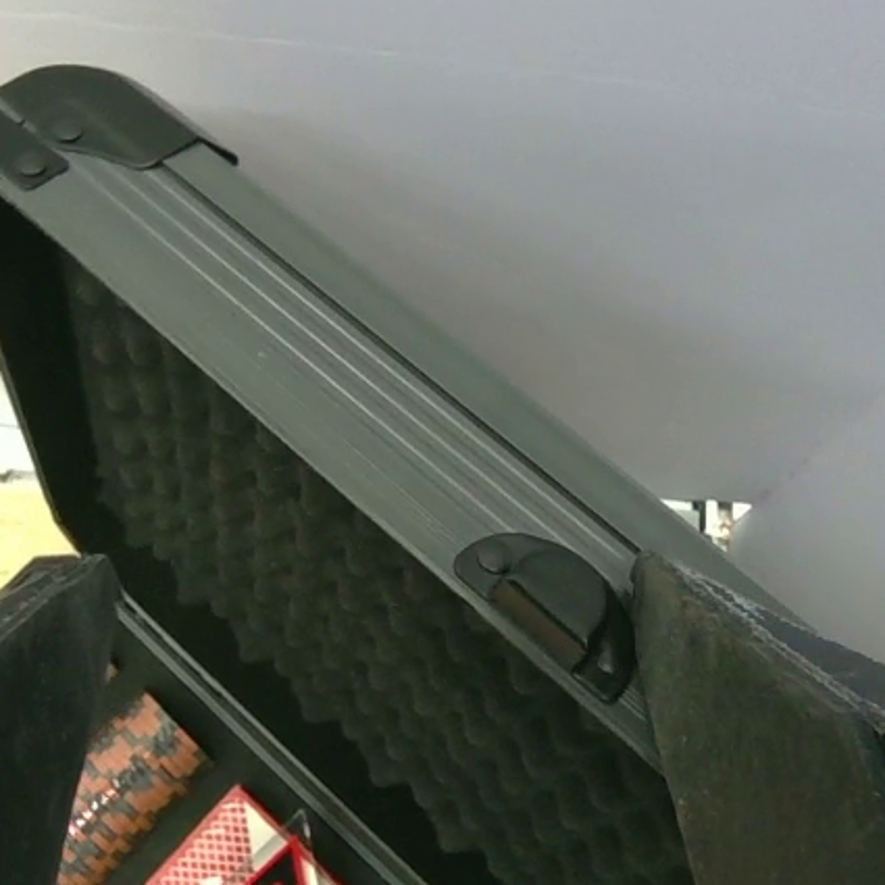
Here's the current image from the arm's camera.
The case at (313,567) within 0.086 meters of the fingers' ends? no
